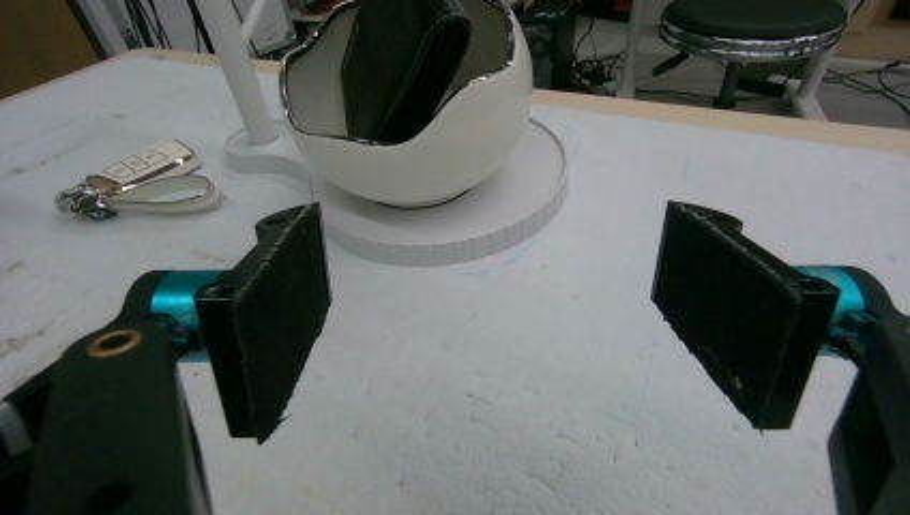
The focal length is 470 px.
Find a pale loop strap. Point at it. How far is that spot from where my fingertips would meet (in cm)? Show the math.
Where the fingertips would meet: pixel (490, 293), depth ≈ 11.2 cm
Pale loop strap: pixel (187, 194), depth ≈ 32.3 cm
Ahead = object depth - fingertip depth = 32.3 - 11.2 = 21.1 cm
Right of the fingertips ≈ -19.4 cm
Down from the fingertips ≈ -5.3 cm
Distance = √(ahead² + right² + down²) = √(21.1² + (-19.4)² + (-5.3)²) = 29.1 cm
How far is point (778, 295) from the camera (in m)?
0.075
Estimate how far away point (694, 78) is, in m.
1.827
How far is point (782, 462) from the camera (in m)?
0.155
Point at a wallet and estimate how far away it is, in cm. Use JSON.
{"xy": [408, 39], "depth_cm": 19.1}
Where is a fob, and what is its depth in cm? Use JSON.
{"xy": [168, 159], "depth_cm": 33.3}
